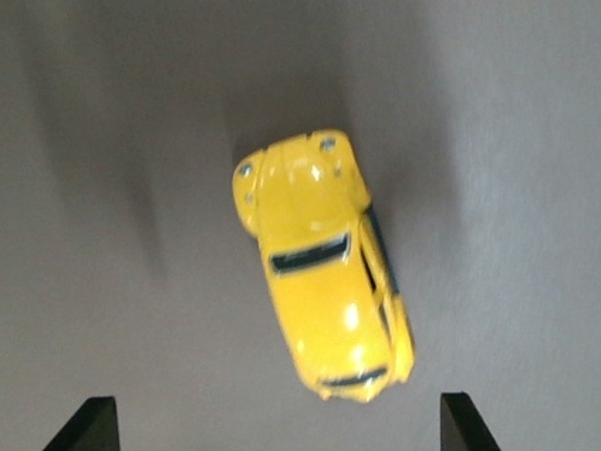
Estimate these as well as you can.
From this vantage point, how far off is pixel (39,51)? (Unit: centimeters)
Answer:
21.3 centimetres from the camera.
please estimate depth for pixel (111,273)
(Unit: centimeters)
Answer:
About 23.4 centimetres.
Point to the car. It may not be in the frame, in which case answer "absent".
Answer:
(321,266)
